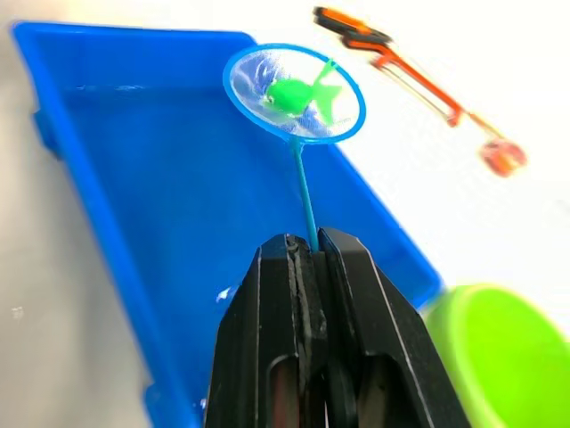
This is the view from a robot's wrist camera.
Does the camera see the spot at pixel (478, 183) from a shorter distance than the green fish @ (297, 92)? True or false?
false

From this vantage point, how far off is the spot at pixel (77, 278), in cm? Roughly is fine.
19 centimetres

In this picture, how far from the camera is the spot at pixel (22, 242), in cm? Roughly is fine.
19 centimetres

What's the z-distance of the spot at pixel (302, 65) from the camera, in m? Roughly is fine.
0.19 metres

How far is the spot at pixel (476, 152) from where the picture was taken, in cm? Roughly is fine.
54 centimetres

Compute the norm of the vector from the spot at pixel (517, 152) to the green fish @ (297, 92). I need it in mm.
533 millimetres

